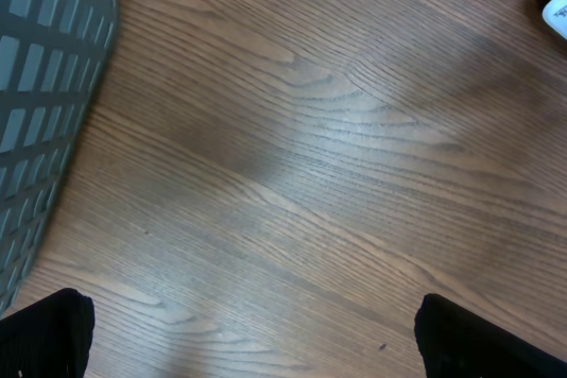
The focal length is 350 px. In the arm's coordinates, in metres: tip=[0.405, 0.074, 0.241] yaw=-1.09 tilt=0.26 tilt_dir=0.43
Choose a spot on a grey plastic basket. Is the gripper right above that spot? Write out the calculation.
Grey plastic basket: pixel (10, 50)
Spot straight below the gripper: (247, 172)
Offset right in the image ≈ -0.112 m
Offset up in the image ≈ 0.082 m
Image right, in the arm's axes = (cos(yaw), sin(yaw)) = (cos(-1.09), sin(-1.09)) = (0.462, -0.887)
Image up, in the arm's axes = (-sin(yaw), cos(yaw)) = (0.887, 0.462)
Move = offset right × image right + offset up × image up = -0.112 × (0.462, -0.887) + 0.082 × (0.887, 0.462) = (0.021, 0.137) m
Target = tip + move = (0.405, 0.074) + (0.021, 0.137) = (0.426, 0.211) m
Distance to move = √(0.021² + 0.137²) = 0.139 m
Lined up (within 0.02 m)? 0.139 ≥ 0.02, so no
